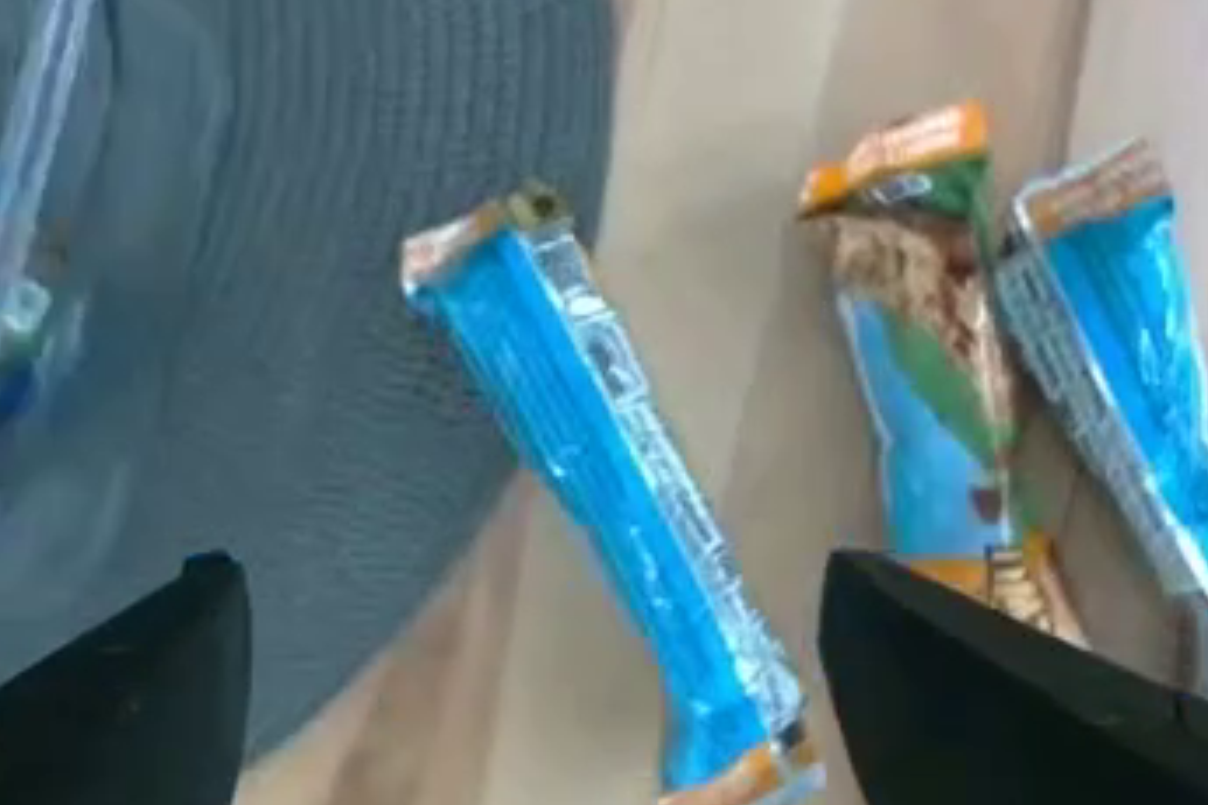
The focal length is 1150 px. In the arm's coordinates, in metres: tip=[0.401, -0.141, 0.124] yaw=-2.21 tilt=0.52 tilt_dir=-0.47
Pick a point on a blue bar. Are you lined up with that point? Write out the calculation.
Blue bar: pixel (611, 509)
Spot straight below the gripper: (566, 600)
Offset right in the image ≈ 0.008 m
Offset up in the image ≈ 0.017 m
Image right, in the arm's axes = (cos(yaw), sin(yaw)) = (cos(-2.21), sin(-2.21)) = (-0.597, -0.803)
Image up, in the arm's axes = (-sin(yaw), cos(yaw)) = (0.803, -0.597)
Move = offset right * image right + offset up * image up = 0.008 * (-0.597, -0.803) + 0.017 * (0.803, -0.597) = (0.009, -0.017) m
New position = tip + move = (0.401, -0.141) + (0.009, -0.017) = (0.410, -0.158) m
Length of the move = sqrt(0.009^2 + (-0.017)^2) = 0.019 m
Lined up (within 0.02 m)? 0.019 < 0.02, so yes
